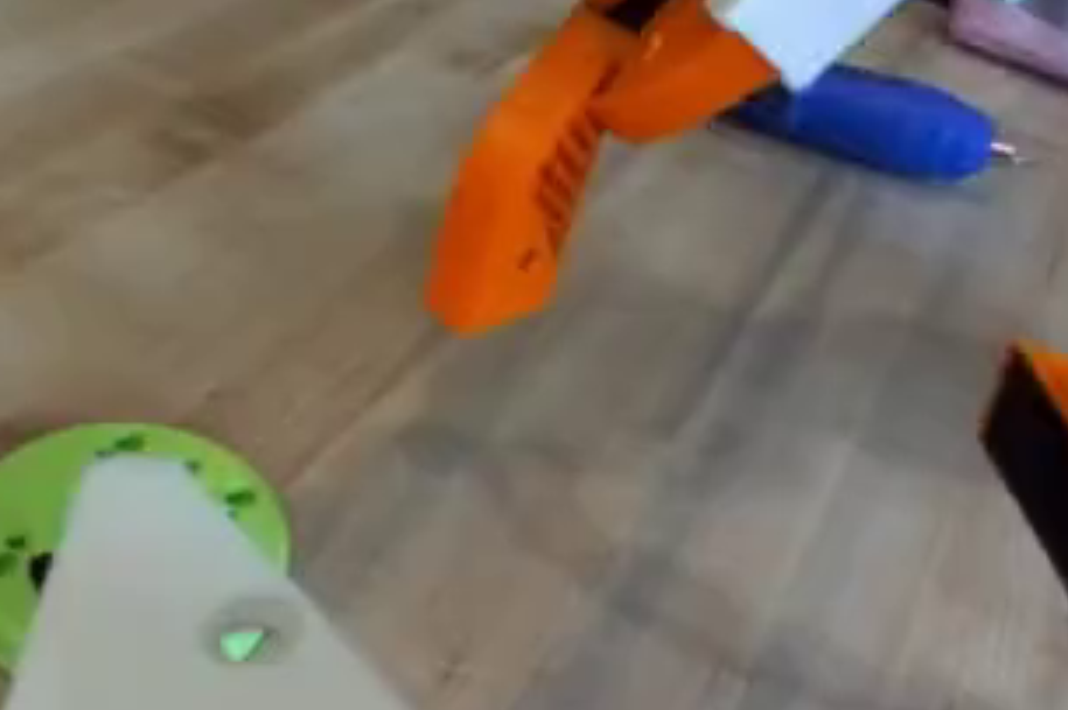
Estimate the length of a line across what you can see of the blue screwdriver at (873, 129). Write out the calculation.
Physical span ≈ 4.6 cm
Edges: (865, 163), (887, 74)
Span in pixels = √((887 - 865)² + (163 - 74)²) = 92 px
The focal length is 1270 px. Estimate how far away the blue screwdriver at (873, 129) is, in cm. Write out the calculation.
Distance from the camera = focal length × physical span / span in pixels = 1270 × 4.6 / 92 = 63.5 cm
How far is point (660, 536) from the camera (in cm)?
42.3
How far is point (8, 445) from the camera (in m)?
0.404
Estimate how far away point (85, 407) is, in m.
0.425
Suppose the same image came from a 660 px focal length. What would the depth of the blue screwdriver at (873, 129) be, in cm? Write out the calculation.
Distance from the camera = focal length × physical span / span in pixels = 660 × 4.6 / 92 = 33.0 cm
